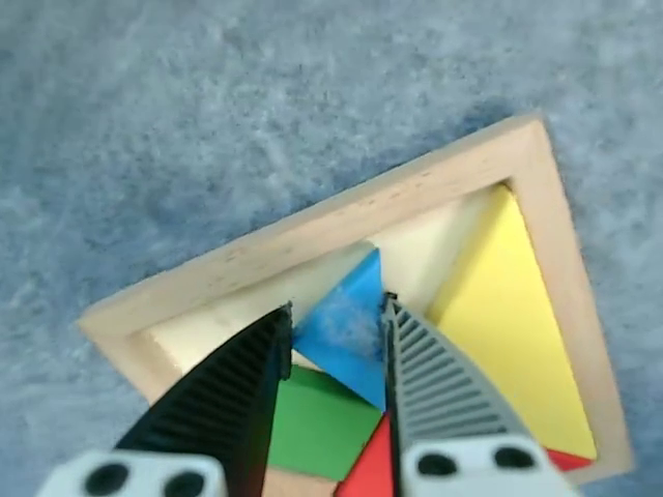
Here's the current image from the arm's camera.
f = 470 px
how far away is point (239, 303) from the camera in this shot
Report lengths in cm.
12.4 cm
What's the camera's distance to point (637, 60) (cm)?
9.6 cm
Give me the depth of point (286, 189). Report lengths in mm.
111 mm
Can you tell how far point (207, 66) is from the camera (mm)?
99 mm
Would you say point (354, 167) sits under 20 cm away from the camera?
yes
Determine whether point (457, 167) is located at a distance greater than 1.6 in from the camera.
yes
